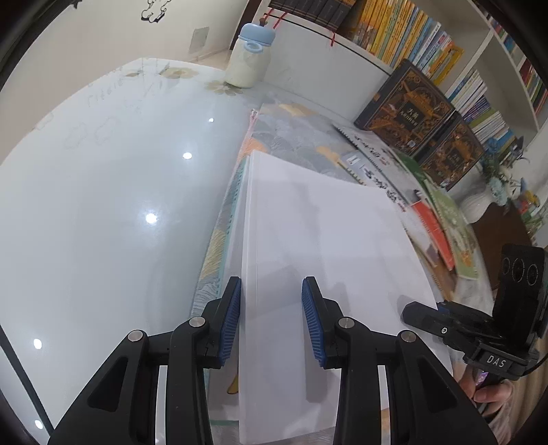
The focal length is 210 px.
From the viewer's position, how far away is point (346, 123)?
443 mm

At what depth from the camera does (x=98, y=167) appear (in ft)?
0.49

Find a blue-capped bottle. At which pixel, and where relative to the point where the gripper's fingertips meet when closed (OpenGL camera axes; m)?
[252,58], offset (-0.035, 0.342, -0.158)

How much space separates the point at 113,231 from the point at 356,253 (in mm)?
196

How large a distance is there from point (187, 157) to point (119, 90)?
0.24 m

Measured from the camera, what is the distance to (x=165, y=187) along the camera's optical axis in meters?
0.17

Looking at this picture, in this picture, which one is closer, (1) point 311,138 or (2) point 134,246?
(2) point 134,246

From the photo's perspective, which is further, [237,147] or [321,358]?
[237,147]

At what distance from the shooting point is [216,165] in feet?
0.67

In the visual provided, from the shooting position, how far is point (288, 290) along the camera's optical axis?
0.430 feet

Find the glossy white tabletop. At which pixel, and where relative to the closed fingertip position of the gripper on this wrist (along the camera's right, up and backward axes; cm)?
(103, 205), offset (-14.2, 5.4, -0.5)

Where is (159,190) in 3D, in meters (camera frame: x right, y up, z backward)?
(-0.099, 0.033, -0.164)

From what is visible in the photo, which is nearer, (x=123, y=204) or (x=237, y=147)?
(x=123, y=204)

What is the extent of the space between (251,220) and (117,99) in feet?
1.01

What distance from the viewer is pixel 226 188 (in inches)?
7.53

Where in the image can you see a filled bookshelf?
(411, 34)

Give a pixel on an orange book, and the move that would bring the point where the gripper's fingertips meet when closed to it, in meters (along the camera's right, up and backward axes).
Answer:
(433,226), offset (0.300, 0.038, -0.174)

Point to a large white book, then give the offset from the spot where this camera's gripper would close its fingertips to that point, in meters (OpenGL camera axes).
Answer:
[325,233], offset (0.044, 0.031, -0.035)

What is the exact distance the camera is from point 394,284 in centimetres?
15.3

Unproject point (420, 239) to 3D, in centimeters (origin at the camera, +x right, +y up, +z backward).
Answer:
(22.5, -1.7, -26.1)

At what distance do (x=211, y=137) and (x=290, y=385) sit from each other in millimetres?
253

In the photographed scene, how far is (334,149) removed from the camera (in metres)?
0.31
